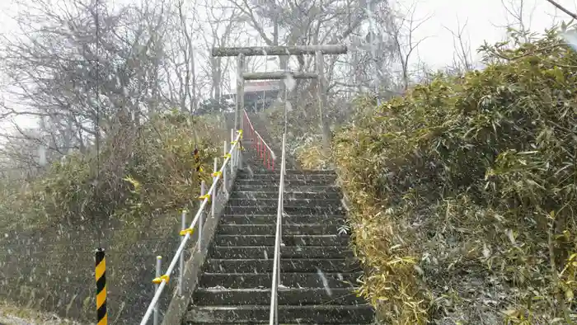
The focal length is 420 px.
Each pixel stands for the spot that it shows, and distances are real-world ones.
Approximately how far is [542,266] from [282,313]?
8.40 ft

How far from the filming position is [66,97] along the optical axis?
36.5ft

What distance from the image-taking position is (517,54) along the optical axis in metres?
4.46

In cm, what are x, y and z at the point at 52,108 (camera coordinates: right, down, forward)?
(-662, -151, 1180)

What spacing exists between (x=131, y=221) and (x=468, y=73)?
20.8 feet

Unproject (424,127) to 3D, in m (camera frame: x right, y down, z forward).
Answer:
(1.75, -0.45, 5.42)

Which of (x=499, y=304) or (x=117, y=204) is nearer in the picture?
(x=499, y=304)

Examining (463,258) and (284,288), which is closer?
(463,258)

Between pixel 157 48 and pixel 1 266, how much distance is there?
7.48 metres

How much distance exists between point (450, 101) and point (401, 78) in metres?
8.39

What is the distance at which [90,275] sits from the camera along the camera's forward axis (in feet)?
26.4

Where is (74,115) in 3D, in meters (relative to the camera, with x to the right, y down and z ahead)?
(-5.73, -1.25, 11.27)

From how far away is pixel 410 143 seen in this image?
539cm

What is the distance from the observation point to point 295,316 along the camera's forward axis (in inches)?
180

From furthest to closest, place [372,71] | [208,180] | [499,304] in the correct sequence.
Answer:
[372,71] > [208,180] > [499,304]

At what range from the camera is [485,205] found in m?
4.43

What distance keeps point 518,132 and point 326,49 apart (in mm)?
6608

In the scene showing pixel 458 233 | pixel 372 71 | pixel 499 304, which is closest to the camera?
pixel 499 304

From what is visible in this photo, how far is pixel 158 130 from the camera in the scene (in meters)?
10.2

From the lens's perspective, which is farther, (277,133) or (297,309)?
(277,133)

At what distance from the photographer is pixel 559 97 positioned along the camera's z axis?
13.1 ft

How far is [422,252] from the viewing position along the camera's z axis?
172 inches

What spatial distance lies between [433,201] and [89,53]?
388 inches
